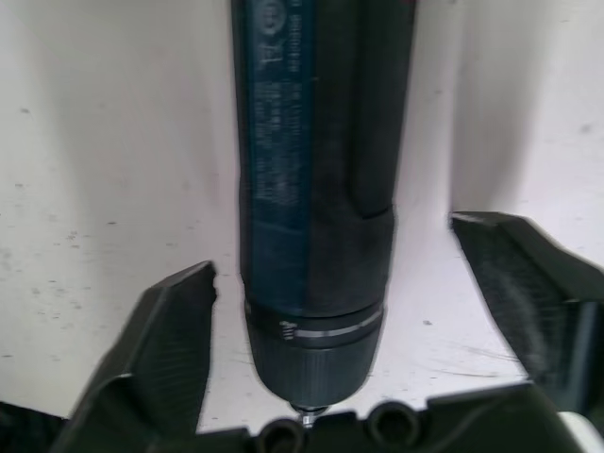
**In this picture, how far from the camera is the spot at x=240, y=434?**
0.061 m

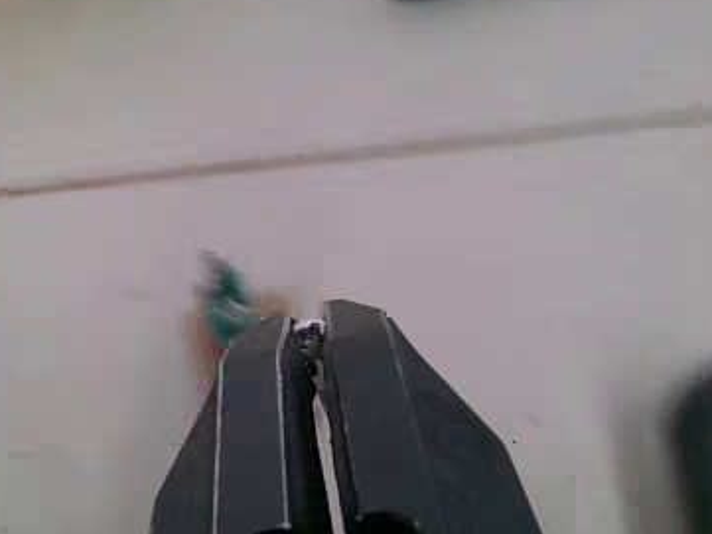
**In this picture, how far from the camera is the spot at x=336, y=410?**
0.075 m

